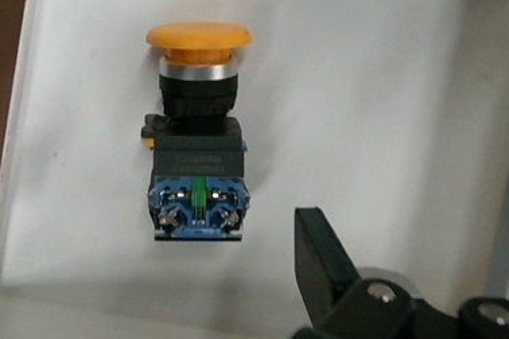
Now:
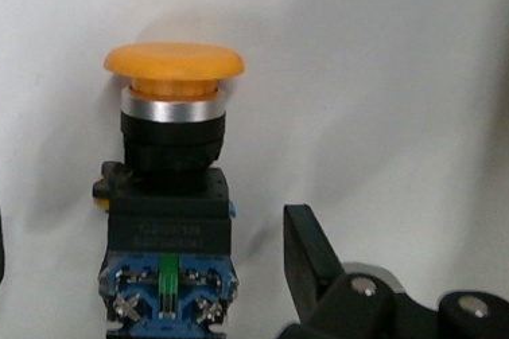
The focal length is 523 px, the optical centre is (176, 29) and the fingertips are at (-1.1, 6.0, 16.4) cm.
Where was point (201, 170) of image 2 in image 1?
[221, 115]
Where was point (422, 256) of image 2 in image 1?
[392, 179]
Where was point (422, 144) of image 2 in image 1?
[393, 91]
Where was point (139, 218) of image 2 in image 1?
[176, 152]
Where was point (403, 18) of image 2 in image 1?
out of view
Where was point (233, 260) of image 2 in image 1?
[245, 180]
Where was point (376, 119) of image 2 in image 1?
[356, 73]
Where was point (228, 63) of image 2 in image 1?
[239, 36]
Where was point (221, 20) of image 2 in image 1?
[233, 1]
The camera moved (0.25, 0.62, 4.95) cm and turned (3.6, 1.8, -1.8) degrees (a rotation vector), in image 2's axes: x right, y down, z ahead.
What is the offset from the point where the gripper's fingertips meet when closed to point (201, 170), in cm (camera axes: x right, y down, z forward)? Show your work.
Same point in image 1: (221, 115)
Lens distortion: small
Corrected for the turn = (221, 115) rotated by (-3.6, -1.8, 1.8) degrees = (202, 150)
Parallax in y = 150 - 170 = -20 px
Pixels from centre = 150 - 29 = 121 px
Depth = (focal length * move down - pixels from centre * move ahead) / parallax = (523 * 0.62 - 121 * 4.95) / (-20) = (324.26 - 598.95) / (-20) = -274.69 / (-20) = 13.7 cm
Right of the camera = (x - centre x) * depth / focal length = (201 - 176) * 13.7 / 523 = 0.7 cm
Down from the camera = (y - centre y) * depth / focal length = (170 - 29) * 13.7 / 523 = 3.7 cm
From the fingertips = (right, down, depth) - fingertips = (0.7, 3.7, 13.7) - (-1.1, 6.0, 16.4) = (1.8, -2.3, -2.7) cm
Would the fingertips close on that exact spot? no
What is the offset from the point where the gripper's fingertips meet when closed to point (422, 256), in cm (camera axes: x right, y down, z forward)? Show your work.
Same point in image 1: (392, 179)
Lens distortion: small
Corrected for the turn = (392, 179) rotated by (-3.6, -1.8, 1.8) degrees = (372, 220)
Parallax in x = 372 - 422 = -50 px
Pixels from centre = 372 - 176 = 196 px
Depth = (focal length * move right - pixels from centre * move ahead) / parallax = (523 * 0.25 - 196 * 4.95) / (-50) = (130.75 - 970.2) / (-50) = -839.45 / (-50) = 16.8 cm
Right of the camera = (x - centre x) * depth / focal length = (422 - 176) * 16.8 / 523 = 7.9 cm
Down from the camera = (y - centre y) * depth / focal length = (256 - 29) * 16.8 / 523 = 7.3 cm
From the fingertips = (right, down, depth) - fingertips = (7.9, 7.3, 16.8) - (-1.1, 6.0, 16.4) = (9.0, 1.3, 0.4) cm
Would the fingertips close on that exact spot? no
